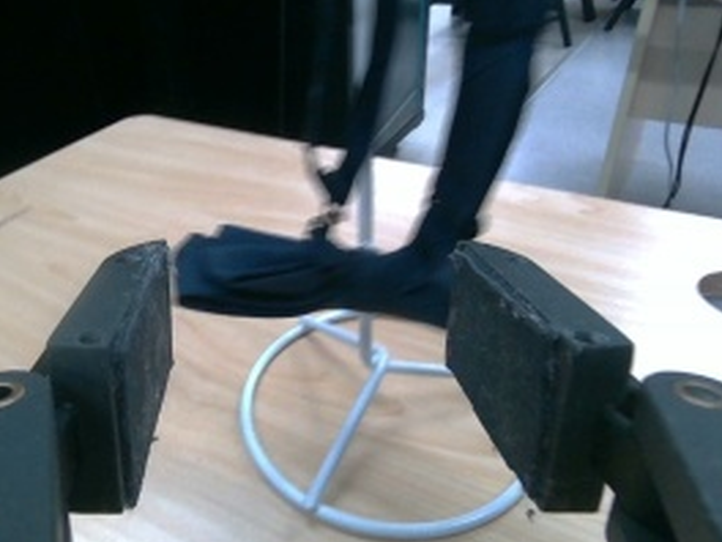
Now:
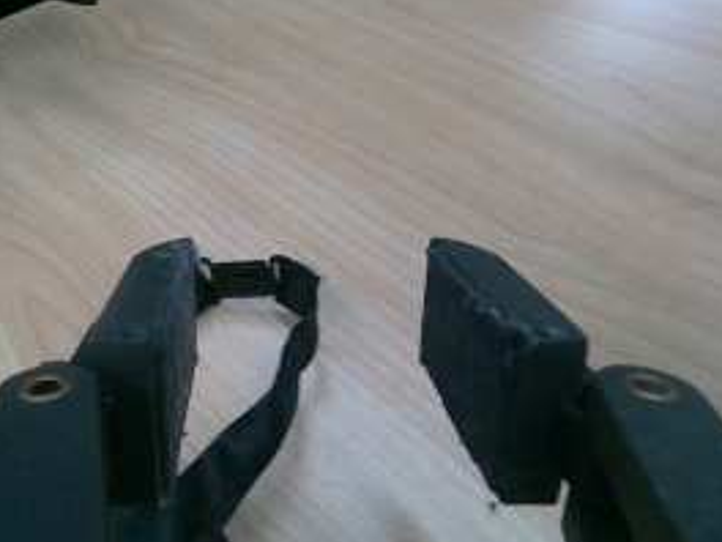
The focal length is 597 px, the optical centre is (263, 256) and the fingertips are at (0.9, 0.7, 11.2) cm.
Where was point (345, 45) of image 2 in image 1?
[8, 310]
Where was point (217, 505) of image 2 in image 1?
out of view
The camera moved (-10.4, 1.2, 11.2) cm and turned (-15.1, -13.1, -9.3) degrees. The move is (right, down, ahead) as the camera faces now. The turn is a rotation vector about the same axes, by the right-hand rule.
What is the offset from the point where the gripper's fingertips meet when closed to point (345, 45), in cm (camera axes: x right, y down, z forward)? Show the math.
Match in image 1: (8, 310)
Lens distortion: small
Without the rotation = (8, 310) rotated by (15.1, 13.1, 9.3) degrees = (162, 124)
Shift in x = 162 - 345 = -183 px
Pixels from centre = 162 - 263 = -101 px
Depth = (focal length * move right - pixels from centre * move ahead) / shift = (597 * (-10.4) - (-101) * 11.2) / (-183) = (-6208.8 - (-1131.2)) / (-183) = -5077.6 / (-183) = 27.7 cm
Right of the camera = (x - centre x) * depth / focal length = (345 - 263) * 27.7 / 597 = 3.8 cm
Down from the camera = (y - centre y) * depth / focal length = (45 - 256) * 27.7 / 597 = -9.8 cm
Offset = (right, down, depth) - fingertips = (3.8, -9.8, 27.7) - (0.9, 0.7, 11.2) = (2.9, -10.5, 16.5) cm
Between the fingers? no
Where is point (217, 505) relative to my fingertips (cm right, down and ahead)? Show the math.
Match in image 1: out of view, so can't triangulate
Depth by eye ~ 12.6 cm
Right of the camera = (x - centre x) * depth / focal length = (217 - 263) * 12.6 / 597 = -1.0 cm
Down from the camera = (y - centre y) * depth / focal length = (505 - 256) * 12.6 / 597 = 5.3 cm
Offset = (right, down, depth) - fingertips = (-1.0, 5.3, 12.6) - (0.9, 0.7, 11.2) = (-1.9, 4.6, 1.4) cm
Between the fingers? no
